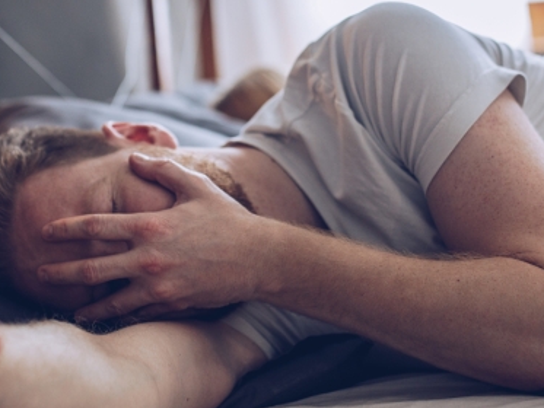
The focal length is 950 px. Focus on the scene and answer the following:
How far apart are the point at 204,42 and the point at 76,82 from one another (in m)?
0.55

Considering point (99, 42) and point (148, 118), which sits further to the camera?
point (99, 42)

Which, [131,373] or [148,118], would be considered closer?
[131,373]

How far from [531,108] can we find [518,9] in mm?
1784

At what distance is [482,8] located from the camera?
2.88 metres

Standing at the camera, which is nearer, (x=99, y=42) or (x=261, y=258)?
(x=261, y=258)

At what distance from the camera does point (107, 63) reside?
3161 mm

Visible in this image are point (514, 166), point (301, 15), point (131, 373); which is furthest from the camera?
point (301, 15)

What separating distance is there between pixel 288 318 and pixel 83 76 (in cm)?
226

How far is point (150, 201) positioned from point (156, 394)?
0.78ft

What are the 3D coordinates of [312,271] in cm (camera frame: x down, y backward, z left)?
(6, -91, -4)

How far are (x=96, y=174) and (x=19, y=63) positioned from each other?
2.33 m

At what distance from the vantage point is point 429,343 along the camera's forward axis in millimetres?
891

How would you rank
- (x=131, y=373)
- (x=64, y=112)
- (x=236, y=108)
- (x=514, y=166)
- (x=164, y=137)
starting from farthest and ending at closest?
1. (x=236, y=108)
2. (x=64, y=112)
3. (x=164, y=137)
4. (x=514, y=166)
5. (x=131, y=373)

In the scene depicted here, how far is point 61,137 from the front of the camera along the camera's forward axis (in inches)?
40.8

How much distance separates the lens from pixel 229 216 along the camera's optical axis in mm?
942

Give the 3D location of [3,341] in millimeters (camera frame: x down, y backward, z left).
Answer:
(98, -674, 192)

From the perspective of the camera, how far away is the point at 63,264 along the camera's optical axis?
0.94m

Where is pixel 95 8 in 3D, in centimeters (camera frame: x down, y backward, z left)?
(-65, -314, 59)

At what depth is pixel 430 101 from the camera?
1.03 meters

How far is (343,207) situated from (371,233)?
0.05m

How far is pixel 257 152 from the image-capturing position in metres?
1.18

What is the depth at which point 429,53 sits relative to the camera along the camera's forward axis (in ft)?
3.51
